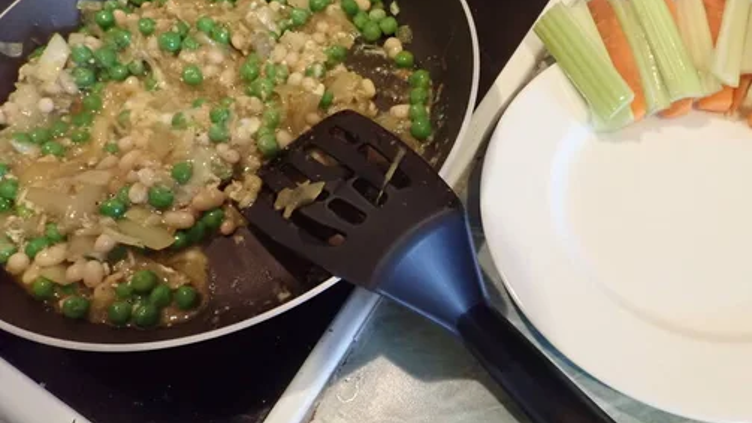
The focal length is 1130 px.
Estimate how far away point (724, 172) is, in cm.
57.0
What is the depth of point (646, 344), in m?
0.514
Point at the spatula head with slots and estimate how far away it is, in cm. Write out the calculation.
Position in the image: (353, 201)
Endpoints: (260, 177), (464, 224)
Span in pixels = √((464 − 260)² + (224 − 177)²) = 209 px
True span ≈ 9.8 cm
Depth = focal length × true span ÷ span in pixels = 1130 × 9.8 ÷ 209 = 53.0 cm
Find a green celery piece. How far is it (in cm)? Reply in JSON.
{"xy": [663, 35], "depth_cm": 59.0}
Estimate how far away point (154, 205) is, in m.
0.615
